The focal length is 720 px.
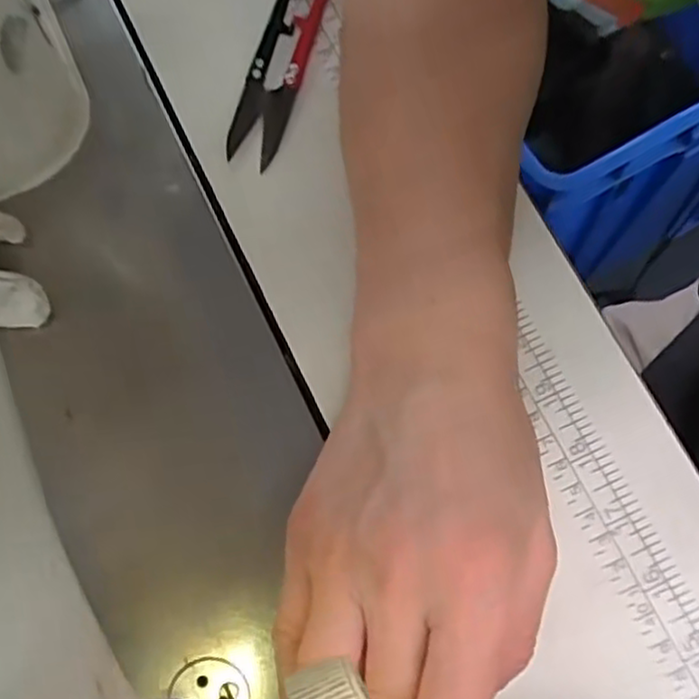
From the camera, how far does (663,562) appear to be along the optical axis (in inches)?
9.46

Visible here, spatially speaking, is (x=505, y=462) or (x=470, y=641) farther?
(x=505, y=462)

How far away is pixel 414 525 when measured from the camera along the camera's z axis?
195 mm

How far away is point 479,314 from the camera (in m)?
0.232

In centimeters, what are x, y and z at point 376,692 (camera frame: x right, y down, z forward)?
(0.8, 9.8, 19.4)

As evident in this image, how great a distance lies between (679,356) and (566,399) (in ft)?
0.633

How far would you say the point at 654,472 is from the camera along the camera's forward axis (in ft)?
0.827

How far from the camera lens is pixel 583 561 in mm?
243

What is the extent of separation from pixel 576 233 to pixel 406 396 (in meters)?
0.663

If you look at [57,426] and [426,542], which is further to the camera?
[57,426]

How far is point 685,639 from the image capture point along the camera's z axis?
231 millimetres

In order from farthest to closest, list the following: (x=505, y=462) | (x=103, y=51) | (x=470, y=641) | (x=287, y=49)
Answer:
1. (x=103, y=51)
2. (x=287, y=49)
3. (x=505, y=462)
4. (x=470, y=641)

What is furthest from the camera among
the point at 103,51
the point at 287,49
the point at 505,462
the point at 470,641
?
the point at 103,51

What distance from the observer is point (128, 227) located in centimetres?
36.5

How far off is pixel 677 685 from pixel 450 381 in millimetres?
130

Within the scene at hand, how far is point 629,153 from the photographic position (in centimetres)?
72.8

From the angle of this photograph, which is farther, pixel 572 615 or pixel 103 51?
pixel 103 51

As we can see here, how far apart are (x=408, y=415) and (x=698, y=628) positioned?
4.99 inches

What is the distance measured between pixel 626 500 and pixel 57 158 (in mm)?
266

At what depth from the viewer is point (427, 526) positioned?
19.4 centimetres

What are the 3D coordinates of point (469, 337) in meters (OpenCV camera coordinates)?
(0.039, -0.003, 0.229)

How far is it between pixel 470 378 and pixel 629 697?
12.2cm

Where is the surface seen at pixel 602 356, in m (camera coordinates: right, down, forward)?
(0.097, 0.004, 0.271)
